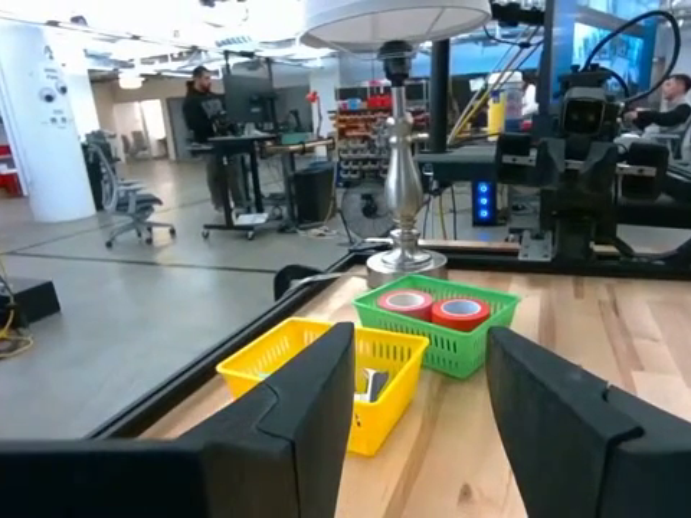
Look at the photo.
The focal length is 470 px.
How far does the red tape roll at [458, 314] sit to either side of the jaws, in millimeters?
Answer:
Maybe 73 mm right.
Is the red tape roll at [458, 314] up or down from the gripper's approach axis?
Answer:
Move the gripper down.
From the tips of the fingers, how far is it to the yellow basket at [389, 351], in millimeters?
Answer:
342 mm, roughly.
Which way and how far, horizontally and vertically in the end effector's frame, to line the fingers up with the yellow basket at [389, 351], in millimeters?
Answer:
Move 1 mm left and 174 mm down.
